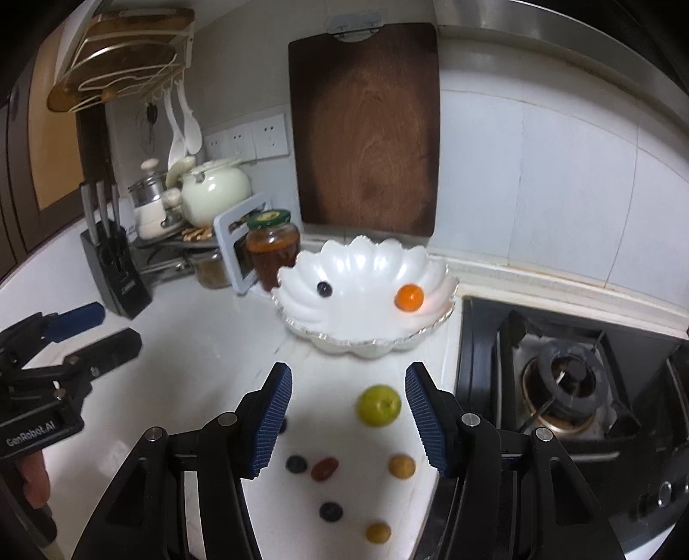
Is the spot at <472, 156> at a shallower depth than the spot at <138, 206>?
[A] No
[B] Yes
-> B
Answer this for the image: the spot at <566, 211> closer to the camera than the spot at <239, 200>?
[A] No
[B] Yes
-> B
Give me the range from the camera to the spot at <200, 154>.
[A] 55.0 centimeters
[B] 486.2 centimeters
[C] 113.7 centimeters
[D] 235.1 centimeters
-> A
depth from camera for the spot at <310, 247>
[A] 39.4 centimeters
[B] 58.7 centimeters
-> B
